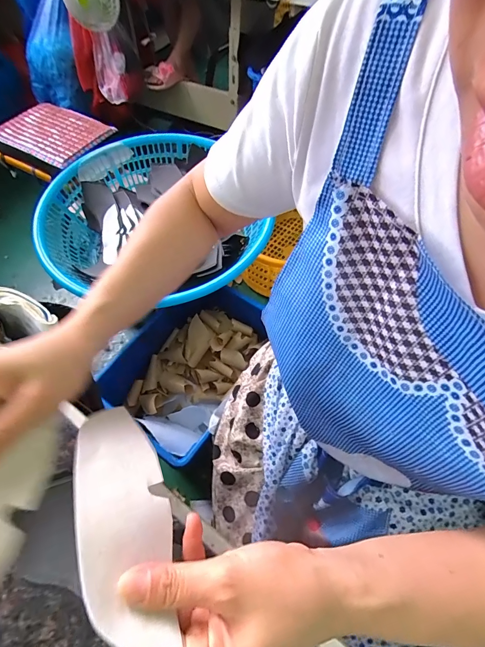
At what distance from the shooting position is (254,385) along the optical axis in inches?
19.08

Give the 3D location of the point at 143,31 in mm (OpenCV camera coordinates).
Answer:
(-516, -1499, 1677)

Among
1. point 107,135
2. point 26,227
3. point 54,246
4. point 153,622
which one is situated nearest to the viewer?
point 153,622

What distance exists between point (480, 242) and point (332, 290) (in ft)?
0.290

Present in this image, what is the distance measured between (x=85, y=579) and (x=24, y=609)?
0.449 feet

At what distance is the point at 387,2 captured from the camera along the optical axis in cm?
17.9

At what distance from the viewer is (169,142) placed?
2.899ft

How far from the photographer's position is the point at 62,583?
0.878 ft

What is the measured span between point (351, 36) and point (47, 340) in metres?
0.287

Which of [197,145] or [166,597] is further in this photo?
[197,145]

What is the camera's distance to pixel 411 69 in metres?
0.182

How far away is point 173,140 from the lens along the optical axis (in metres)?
0.884

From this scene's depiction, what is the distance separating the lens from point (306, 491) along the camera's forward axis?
0.406 m

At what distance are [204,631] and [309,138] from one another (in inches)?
12.14

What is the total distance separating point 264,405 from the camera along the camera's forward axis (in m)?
0.471

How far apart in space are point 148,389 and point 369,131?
0.760 meters

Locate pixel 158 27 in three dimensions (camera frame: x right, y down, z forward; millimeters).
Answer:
(-489, -1699, 1881)

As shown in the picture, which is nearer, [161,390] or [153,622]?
[153,622]

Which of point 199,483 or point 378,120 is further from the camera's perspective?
point 199,483

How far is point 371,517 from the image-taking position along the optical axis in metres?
0.359

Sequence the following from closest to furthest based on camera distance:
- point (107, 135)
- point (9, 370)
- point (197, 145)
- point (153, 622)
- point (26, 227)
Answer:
point (153, 622) → point (9, 370) → point (197, 145) → point (107, 135) → point (26, 227)

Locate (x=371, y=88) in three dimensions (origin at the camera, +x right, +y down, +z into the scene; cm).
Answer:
(7.0, -13.1, 19.2)

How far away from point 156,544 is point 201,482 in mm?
888
